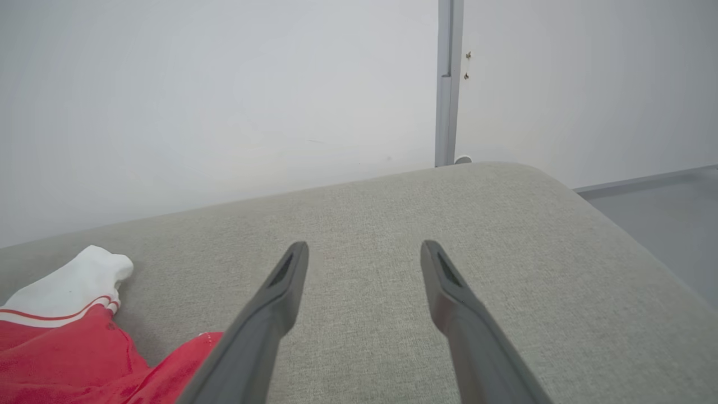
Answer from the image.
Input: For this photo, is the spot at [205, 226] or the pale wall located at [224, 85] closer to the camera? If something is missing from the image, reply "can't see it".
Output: The spot at [205, 226].
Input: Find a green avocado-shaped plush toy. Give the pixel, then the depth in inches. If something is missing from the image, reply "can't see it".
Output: can't see it
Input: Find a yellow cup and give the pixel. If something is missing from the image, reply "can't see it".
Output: can't see it
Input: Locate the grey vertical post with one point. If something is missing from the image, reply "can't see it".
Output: [449, 85]
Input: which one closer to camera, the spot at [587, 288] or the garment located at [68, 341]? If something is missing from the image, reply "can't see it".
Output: The garment located at [68, 341].
